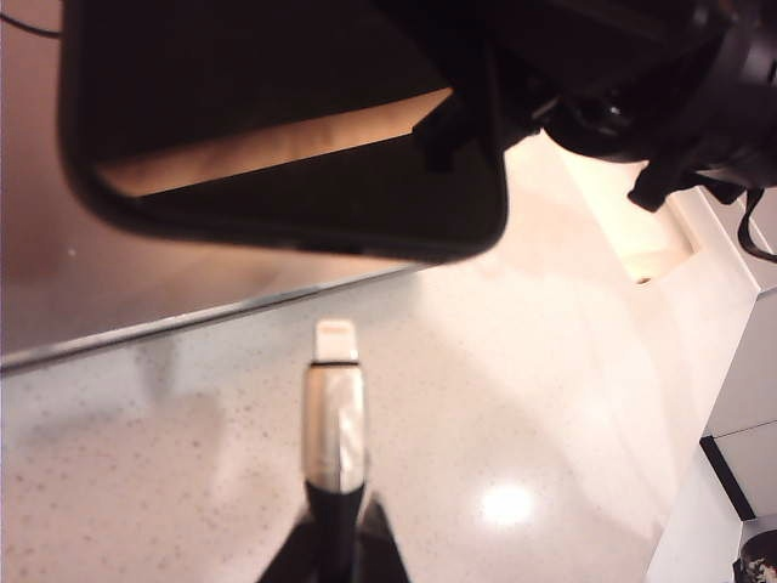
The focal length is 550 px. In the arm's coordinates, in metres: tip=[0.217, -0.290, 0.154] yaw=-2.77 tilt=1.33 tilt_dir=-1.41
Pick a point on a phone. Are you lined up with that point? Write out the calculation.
Phone: pixel (293, 135)
Spot straight below the gripper: below the picture
Error right in the picture ≈ -0.036 m
Error up in the picture ≈ 0.047 m
Picture right, in the arm's axes = (cos(yaw), sin(yaw)) = (cos(-2.77), sin(-2.77)) = (-0.932, -0.363)
Picture up, in the arm's axes = (-sin(yaw), cos(yaw)) = (0.363, -0.932)
Move = error right * picture right + error up * picture up = -0.036 * (-0.932, -0.363) + 0.047 * (0.363, -0.932) = (0.051, -0.031) m
Target = tip + move = (0.217, -0.290) + (0.051, -0.031) = (0.268, -0.321) m
Distance to move = sqrt(0.051^2 + (-0.031)^2) = 0.060 m
Lined up (within 0.02 m)? 0.060 >= 0.02, so no
